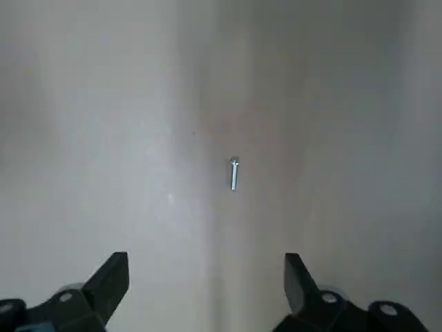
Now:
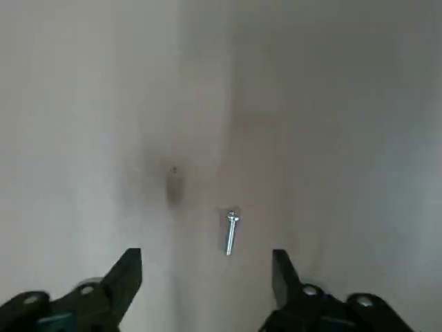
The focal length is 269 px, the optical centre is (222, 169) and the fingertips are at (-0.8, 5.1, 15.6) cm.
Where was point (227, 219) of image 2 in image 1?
[231, 164]
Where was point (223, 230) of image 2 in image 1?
[228, 173]
